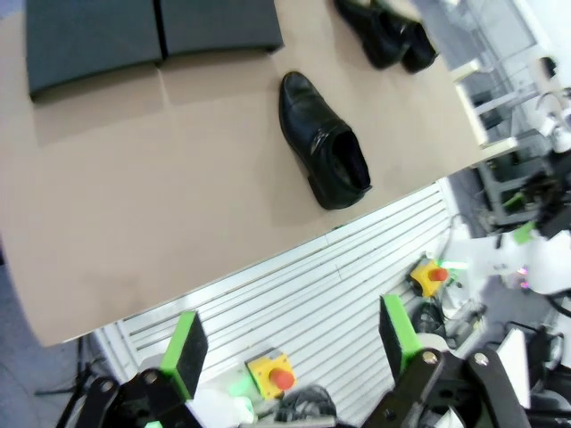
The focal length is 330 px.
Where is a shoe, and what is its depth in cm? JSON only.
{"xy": [324, 142], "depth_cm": 50.7}
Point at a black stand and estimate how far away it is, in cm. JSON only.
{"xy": [84, 372], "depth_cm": 101.6}
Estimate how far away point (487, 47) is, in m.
3.007
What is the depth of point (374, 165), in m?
0.660
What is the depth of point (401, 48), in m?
0.651
